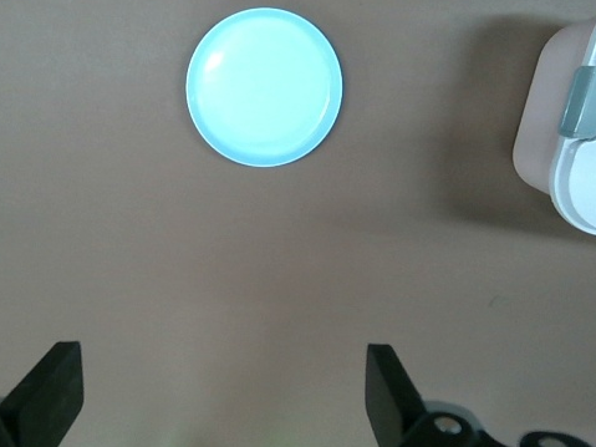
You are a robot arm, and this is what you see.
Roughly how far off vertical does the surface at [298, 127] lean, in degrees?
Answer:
86
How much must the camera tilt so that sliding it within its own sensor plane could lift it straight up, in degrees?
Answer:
73
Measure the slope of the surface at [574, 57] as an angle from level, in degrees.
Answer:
76
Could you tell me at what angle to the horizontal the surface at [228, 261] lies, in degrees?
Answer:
0
